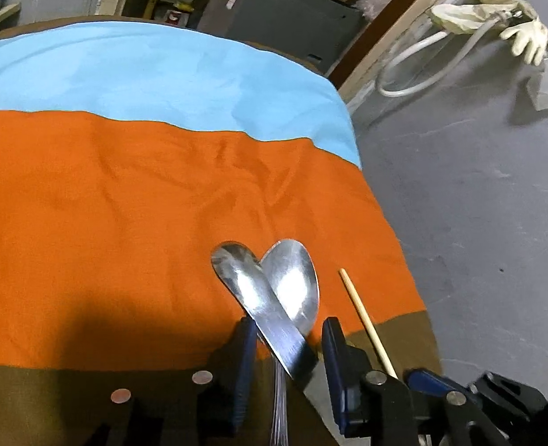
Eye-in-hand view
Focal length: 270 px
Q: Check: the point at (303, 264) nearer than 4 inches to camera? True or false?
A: False.
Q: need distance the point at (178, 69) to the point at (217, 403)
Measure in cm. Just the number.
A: 23.3
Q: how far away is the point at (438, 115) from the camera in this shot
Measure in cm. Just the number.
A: 62.4
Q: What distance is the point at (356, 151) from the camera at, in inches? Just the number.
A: 11.2
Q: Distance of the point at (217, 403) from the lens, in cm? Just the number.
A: 6.6
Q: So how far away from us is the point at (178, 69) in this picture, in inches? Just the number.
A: 7.7
